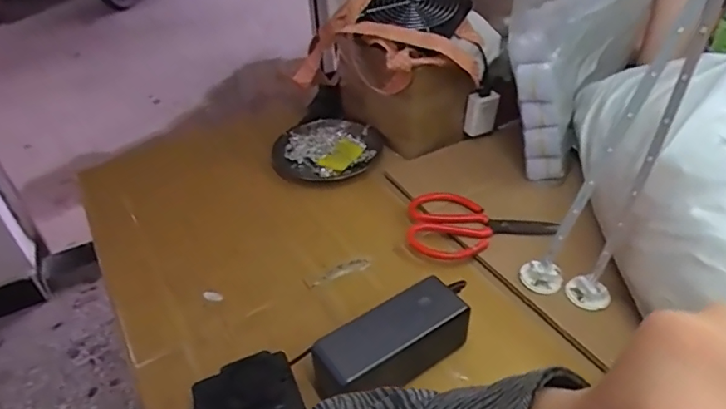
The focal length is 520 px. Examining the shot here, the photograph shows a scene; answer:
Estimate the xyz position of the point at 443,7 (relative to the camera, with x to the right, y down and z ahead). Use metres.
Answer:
(0.102, -0.248, 0.653)

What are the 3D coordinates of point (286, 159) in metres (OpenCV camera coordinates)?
(-0.102, -0.061, 0.693)

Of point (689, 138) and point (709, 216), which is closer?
point (709, 216)

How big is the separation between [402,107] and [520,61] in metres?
0.15

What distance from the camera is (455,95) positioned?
0.67 metres

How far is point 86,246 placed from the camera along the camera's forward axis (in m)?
1.82

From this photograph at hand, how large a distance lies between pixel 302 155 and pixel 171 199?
0.18m

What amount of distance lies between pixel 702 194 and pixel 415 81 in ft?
1.09

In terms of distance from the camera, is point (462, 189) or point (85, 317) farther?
point (85, 317)

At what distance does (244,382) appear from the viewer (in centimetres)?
38.9

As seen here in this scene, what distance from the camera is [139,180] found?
0.64 m

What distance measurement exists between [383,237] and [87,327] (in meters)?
1.29

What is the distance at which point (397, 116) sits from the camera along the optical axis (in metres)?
0.66

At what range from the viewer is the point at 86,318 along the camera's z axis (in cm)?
160.2

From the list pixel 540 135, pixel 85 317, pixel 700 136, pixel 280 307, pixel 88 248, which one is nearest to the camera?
pixel 700 136

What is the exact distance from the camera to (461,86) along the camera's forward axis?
0.67 metres

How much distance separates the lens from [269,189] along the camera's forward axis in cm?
69.4

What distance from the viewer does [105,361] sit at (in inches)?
56.69

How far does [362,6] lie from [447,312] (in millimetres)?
414

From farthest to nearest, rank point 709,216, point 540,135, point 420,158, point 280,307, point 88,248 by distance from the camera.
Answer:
point 88,248, point 420,158, point 540,135, point 280,307, point 709,216

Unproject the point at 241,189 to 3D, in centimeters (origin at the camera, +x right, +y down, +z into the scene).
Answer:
(-16.6, -2.0, 70.6)

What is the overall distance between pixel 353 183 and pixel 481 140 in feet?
0.64
